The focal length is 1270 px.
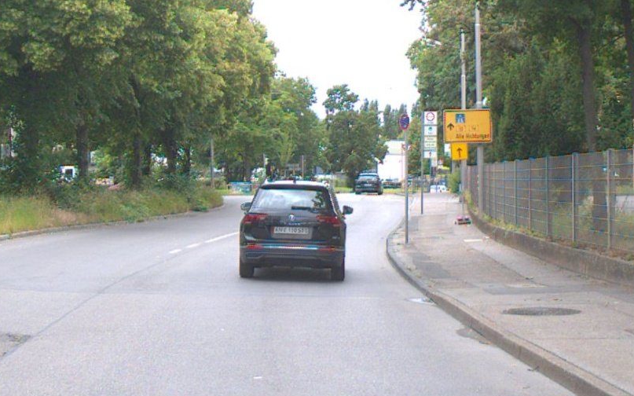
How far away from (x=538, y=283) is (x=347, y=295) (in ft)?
9.33

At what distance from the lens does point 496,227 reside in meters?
32.5

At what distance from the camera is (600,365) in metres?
10.4

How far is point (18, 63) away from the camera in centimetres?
3903

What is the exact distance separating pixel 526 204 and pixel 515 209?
1.71 metres

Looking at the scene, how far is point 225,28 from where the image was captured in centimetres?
5607

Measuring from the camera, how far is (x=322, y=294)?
1841 centimetres

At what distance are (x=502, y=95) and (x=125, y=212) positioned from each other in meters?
17.3

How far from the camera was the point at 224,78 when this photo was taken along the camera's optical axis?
208ft

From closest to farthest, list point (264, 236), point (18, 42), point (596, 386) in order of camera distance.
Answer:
point (596, 386)
point (264, 236)
point (18, 42)

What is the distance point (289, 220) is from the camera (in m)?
20.5

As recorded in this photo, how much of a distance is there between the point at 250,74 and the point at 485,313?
5195 centimetres

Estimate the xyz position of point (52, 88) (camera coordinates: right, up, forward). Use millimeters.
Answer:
(-10244, 4035, 48755)

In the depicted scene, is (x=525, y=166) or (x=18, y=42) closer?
(x=525, y=166)

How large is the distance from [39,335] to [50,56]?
86.8 ft

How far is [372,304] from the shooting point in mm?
17074

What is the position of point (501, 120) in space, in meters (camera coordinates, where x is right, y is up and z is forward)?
(5.17, 2.07, 35.77)

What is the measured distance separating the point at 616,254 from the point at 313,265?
4811 millimetres

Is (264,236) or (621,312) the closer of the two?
(621,312)

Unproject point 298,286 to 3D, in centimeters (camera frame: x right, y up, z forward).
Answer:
(-28, -130, 1962)

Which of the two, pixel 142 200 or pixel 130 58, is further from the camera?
pixel 142 200

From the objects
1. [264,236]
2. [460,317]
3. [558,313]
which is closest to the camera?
[558,313]

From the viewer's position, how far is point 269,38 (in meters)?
73.4
